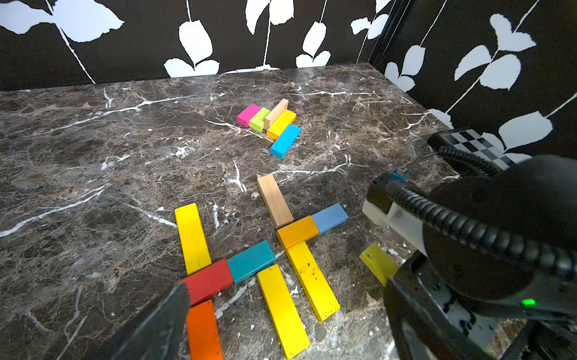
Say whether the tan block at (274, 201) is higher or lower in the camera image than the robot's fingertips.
higher
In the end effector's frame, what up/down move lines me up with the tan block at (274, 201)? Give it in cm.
down: 9.7 cm
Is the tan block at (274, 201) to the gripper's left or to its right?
left
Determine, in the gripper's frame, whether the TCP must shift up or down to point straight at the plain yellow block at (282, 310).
down
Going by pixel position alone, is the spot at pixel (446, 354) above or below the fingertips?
below
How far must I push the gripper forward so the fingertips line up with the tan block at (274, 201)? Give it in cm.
21.3 cm
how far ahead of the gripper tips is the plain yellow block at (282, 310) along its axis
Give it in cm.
8.5 cm
